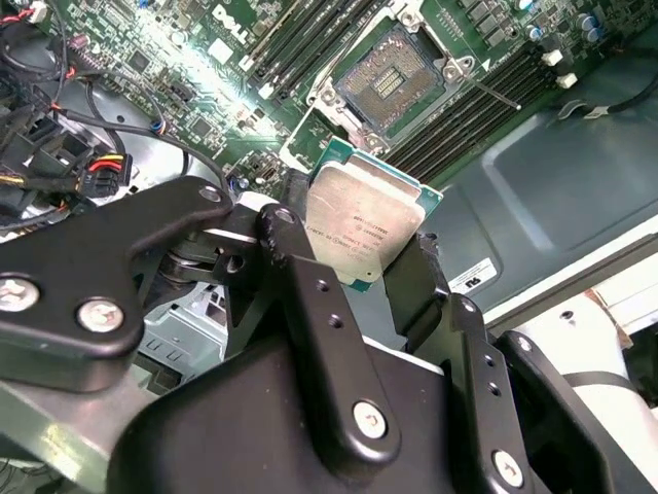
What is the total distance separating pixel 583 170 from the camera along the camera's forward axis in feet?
0.78

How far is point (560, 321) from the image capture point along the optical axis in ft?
1.30

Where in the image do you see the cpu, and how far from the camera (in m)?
(365, 221), 0.147 m

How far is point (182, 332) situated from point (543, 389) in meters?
0.28

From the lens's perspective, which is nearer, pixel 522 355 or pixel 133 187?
pixel 522 355

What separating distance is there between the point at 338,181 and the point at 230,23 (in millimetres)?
189

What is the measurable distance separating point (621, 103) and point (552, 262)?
0.12 m

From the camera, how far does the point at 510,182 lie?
27.6 centimetres

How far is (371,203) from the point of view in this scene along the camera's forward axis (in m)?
0.14

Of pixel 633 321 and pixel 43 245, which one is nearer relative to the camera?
pixel 43 245

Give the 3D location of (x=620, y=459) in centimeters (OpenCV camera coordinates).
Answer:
(6.3, 4.6, 8.7)

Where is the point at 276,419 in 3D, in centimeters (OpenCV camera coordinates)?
(-0.8, 2.7, 6.3)

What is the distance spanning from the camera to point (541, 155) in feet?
0.89

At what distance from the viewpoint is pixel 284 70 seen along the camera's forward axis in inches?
10.94

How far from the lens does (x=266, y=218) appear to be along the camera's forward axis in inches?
4.26

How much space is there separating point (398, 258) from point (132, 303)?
0.349 ft

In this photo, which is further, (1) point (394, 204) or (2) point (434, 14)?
(2) point (434, 14)

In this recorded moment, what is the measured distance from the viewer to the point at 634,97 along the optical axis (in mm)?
235
